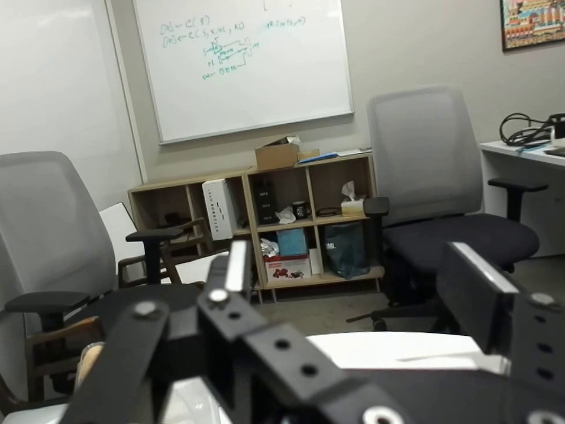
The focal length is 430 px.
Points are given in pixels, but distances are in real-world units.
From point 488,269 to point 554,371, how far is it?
0.187 feet

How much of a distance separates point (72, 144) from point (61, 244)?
790 mm

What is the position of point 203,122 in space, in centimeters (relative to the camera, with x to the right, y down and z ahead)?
(-55.7, -62.9, 303.8)

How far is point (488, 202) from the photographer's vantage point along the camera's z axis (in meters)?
2.716

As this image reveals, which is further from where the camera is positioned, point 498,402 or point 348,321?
point 348,321

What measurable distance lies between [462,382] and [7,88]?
2.078m

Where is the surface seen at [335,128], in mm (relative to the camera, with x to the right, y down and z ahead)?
(354, -568, 2958)

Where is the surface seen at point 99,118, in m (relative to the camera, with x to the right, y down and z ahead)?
(-1.080, -0.554, 2.515)

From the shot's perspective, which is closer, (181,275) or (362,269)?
(181,275)

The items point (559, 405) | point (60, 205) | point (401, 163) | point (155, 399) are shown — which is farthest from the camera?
point (401, 163)

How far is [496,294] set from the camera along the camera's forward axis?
13.2 cm

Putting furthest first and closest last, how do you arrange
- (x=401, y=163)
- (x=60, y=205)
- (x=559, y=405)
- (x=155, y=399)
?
1. (x=401, y=163)
2. (x=60, y=205)
3. (x=155, y=399)
4. (x=559, y=405)

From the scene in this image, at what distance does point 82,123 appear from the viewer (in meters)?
2.297

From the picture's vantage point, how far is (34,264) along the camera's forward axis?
1.428 metres

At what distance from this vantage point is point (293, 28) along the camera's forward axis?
2.839m

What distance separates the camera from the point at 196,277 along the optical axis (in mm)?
2070

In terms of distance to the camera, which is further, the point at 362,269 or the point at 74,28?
the point at 362,269

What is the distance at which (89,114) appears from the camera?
238.7 centimetres

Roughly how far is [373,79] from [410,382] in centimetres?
296.0

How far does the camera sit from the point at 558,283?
2765 mm

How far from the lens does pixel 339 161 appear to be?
2618mm

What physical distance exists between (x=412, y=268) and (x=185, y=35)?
7.046 ft

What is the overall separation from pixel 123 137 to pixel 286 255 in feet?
4.365
